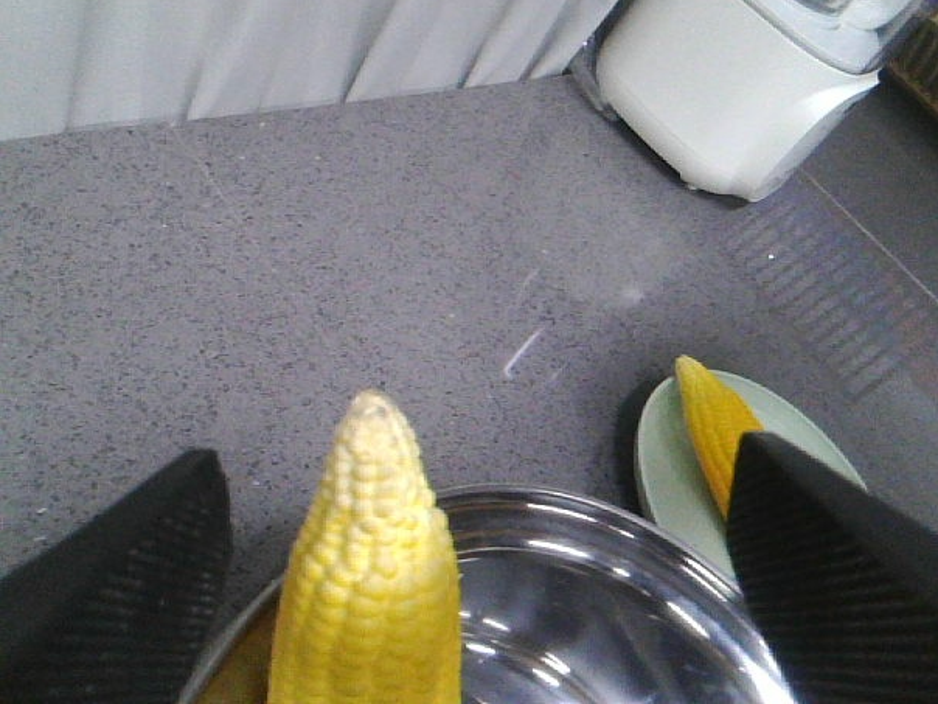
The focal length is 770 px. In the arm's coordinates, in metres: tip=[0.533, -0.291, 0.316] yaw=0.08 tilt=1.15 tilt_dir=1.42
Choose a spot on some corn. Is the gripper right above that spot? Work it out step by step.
Corn: at (368, 622)
Spot straight below the gripper: (353, 596)
Gap right in the picture: about 0.005 m
Gap up in the picture: about -0.003 m
Picture right, in the arm's axes = (cos(yaw), sin(yaw)) = (cos(0.08), sin(0.08)) = (0.997, 0.080)
Picture up, in the arm's axes = (-sin(yaw), cos(yaw)) = (-0.080, 0.997)
Move = gap right * picture right + gap up * picture up = 0.005 * (0.997, 0.080) + (-0.003) * (-0.080, 0.997) = (0.005, -0.003) m
Goal = tip + move = (0.533, -0.291) + (0.005, -0.003) = (0.538, -0.294) m
Length of the move = sqrt(0.005^2 + (-0.003)^2) = 0.006 m
Lined up (within 0.02 m)? 0.006 < 0.02, so yes
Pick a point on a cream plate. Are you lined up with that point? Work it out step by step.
Cream plate: at (676, 501)
Spot straight below the gripper: (353, 596)
Gap right in the picture: about 0.251 m
Gap up in the picture: about 0.149 m
Picture right, in the arm's axes = (cos(yaw), sin(yaw)) = (cos(0.08), sin(0.08)) = (0.997, 0.080)
Picture up, in the arm's axes = (-sin(yaw), cos(yaw)) = (-0.080, 0.997)
Move = gap right * picture right + gap up * picture up = 0.251 * (0.997, 0.080) + 0.149 * (-0.080, 0.997) = (0.238, 0.169) m
Goal = tip + move = (0.533, -0.291) + (0.238, 0.169) = (0.771, -0.122) m
Length of the move = sqrt(0.238^2 + 0.169^2) = 0.292 m
Lined up (within 0.02 m)? 0.292 >= 0.02, so no
